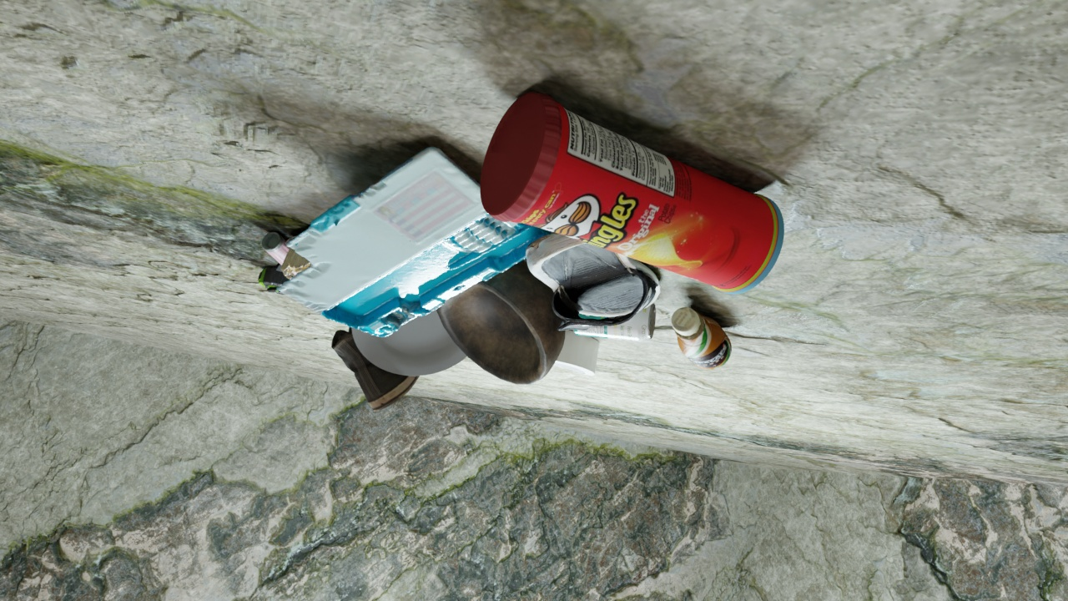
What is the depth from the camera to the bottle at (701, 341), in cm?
98.0
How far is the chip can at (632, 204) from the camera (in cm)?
54.9
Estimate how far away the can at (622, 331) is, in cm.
96.8
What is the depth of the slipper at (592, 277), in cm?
79.0
